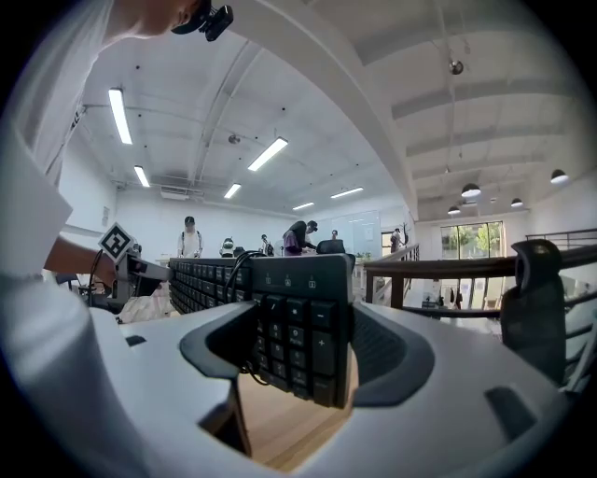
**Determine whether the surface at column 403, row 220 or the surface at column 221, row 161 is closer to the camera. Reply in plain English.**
The surface at column 221, row 161 is nearer.

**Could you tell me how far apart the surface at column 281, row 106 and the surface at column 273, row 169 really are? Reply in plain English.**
My estimate is 2.27 meters.

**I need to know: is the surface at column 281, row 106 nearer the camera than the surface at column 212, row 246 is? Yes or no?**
Yes

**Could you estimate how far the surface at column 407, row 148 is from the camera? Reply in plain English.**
It's 2.95 meters away.

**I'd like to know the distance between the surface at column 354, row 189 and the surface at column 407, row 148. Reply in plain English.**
About 1.97 meters, straight-line.

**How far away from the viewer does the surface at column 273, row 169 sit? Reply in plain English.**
4.22 meters, roughly.

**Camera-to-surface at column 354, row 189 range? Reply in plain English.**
The camera is 4.25 meters from the surface at column 354, row 189.

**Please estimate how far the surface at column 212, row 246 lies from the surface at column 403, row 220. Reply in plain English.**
~6.92 meters

